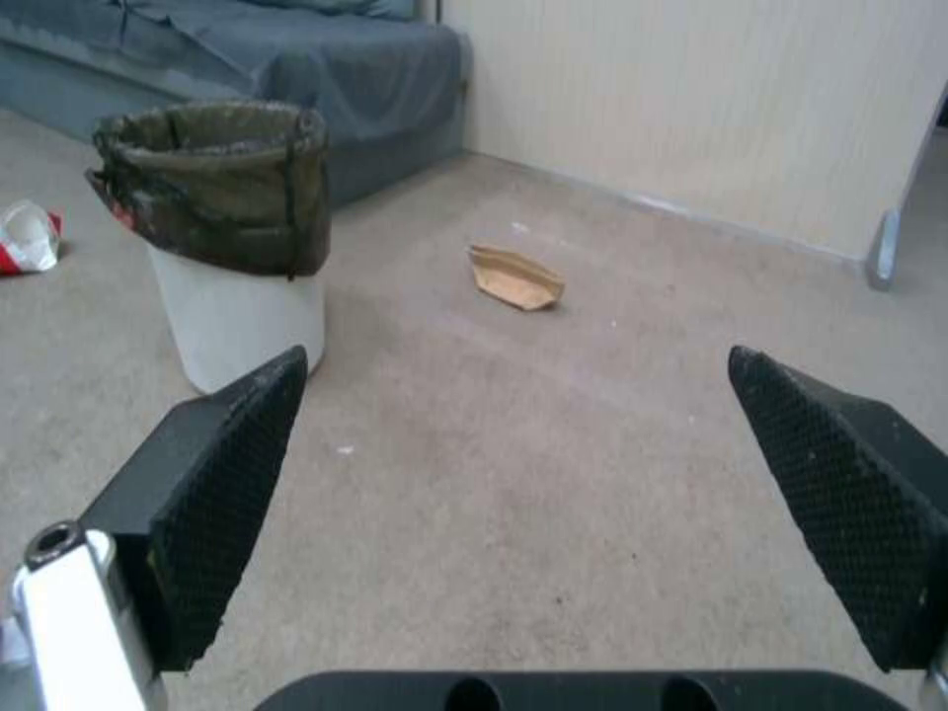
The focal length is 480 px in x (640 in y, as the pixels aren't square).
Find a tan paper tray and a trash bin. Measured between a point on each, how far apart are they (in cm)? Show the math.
Tan paper tray: pixel (514, 278), depth ≈ 93.5 cm
Trash bin: pixel (229, 238), depth ≈ 53.3 cm
Offset in the image plane ≈ 35.1 cm
Depth offset = 93.5 − 53.3 = 40.2 cm
Straight-line distance = √(offset in the image plane² + depth offset²) = √(35.1² + 40.2²) = 53.4 cm
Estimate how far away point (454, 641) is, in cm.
42.5
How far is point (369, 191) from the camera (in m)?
1.263
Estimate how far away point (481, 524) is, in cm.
52.1
